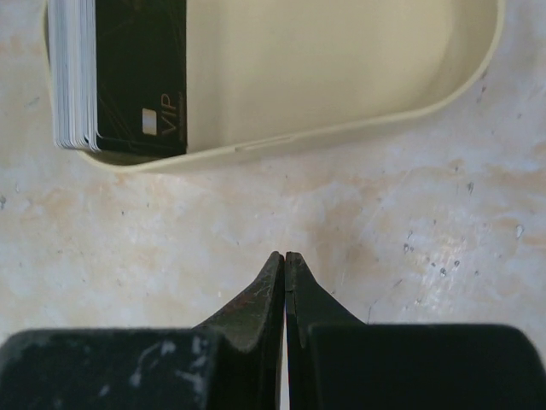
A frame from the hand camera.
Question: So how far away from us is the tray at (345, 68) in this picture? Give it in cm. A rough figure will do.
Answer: roughly 18 centimeters

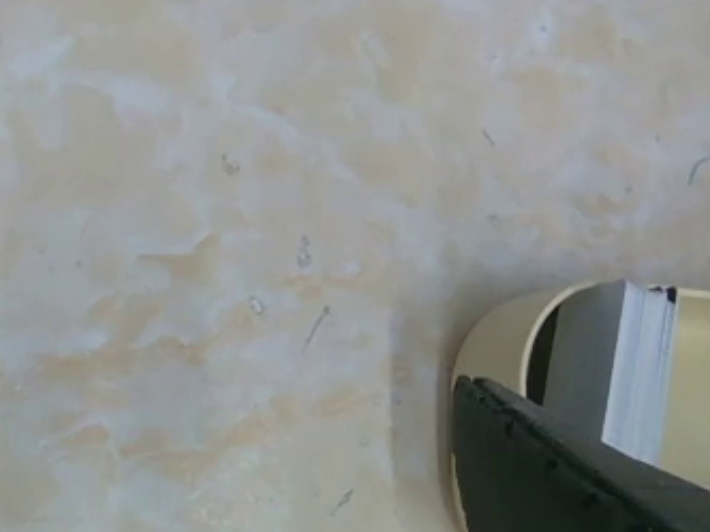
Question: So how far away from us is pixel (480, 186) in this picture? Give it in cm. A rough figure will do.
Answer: roughly 35 centimeters

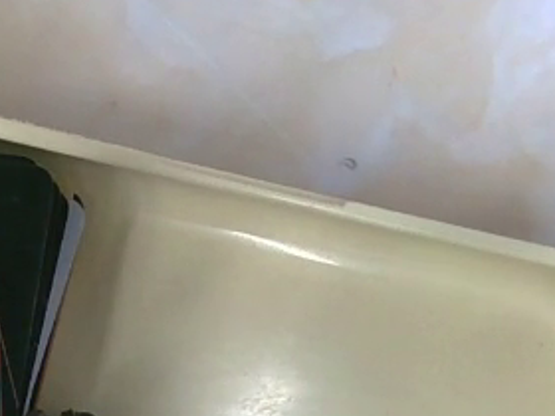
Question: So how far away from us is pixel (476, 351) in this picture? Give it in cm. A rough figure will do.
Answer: roughly 17 centimeters

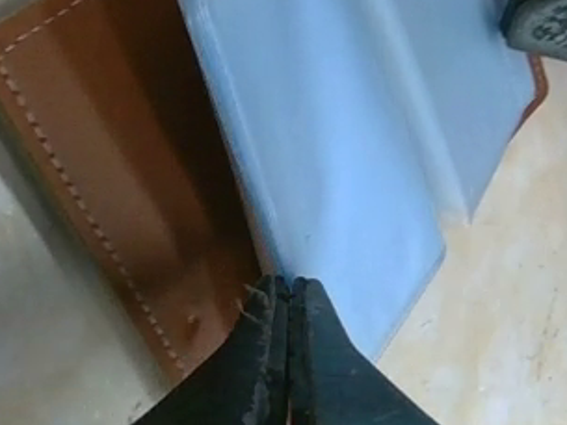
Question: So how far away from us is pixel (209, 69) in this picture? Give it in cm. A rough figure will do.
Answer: roughly 14 centimeters

